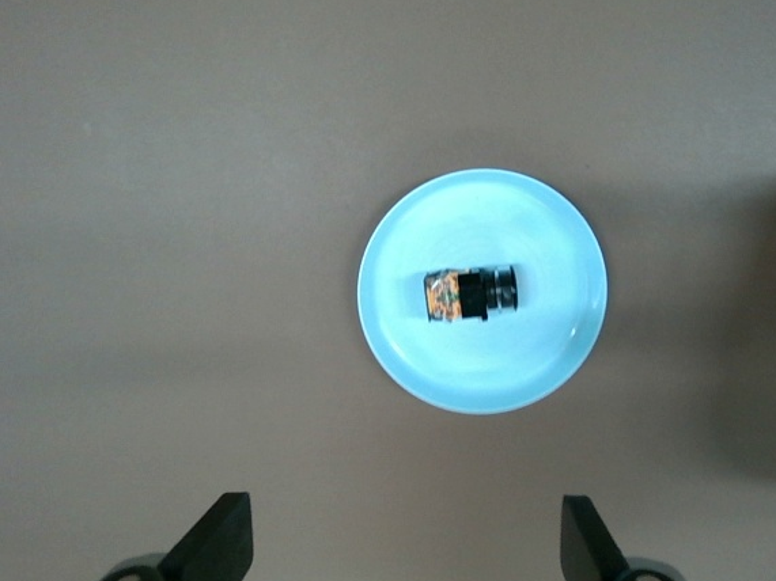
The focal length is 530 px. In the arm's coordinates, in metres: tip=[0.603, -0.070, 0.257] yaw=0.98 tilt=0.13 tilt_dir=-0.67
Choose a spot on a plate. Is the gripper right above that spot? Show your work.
Plate: pixel (408, 354)
Spot straight below the gripper: (429, 332)
Gap right in the picture ≈ -0.017 m
Gap up in the picture ≈ -0.018 m
Picture right, in the arm's axes = (cos(yaw), sin(yaw)) = (cos(0.98), sin(0.98)) = (0.557, 0.830)
Picture up, in the arm's axes = (-sin(yaw), cos(yaw)) = (-0.830, 0.557)
Move = gap right × picture right + gap up × picture up = -0.017 × (0.557, 0.830) + (-0.018) × (-0.830, 0.557) = (0.005, -0.024) m
New position = tip + move = (0.603, -0.070) + (0.005, -0.024) = (0.608, -0.094) m
Distance to move = √(0.005² + (-0.024)²) = 0.025 m
Lined up (within 0.02 m)? 0.025 ≥ 0.02, so no
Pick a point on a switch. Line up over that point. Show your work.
Switch: pixel (472, 293)
Spot straight below the gripper: (429, 332)
Gap right in the picture ≈ 0.032 m
Gap up in the picture ≈ 0.035 m
Picture right, in the arm's axes = (cos(yaw), sin(yaw)) = (cos(0.98), sin(0.98)) = (0.557, 0.830)
Picture up, in the arm's axes = (-sin(yaw), cos(yaw)) = (-0.830, 0.557)
Move = gap right × picture right + gap up × picture up = 0.032 × (0.557, 0.830) + 0.035 × (-0.830, 0.557) = (-0.011, 0.046) m
New position = tip + move = (0.603, -0.070) + (-0.011, 0.046) = (0.592, -0.024) m
Distance to move = √((-0.011)² + 0.046²) = 0.047 m
Lined up to begin with (within 0.02 m)? 0.047 ≥ 0.02, so no
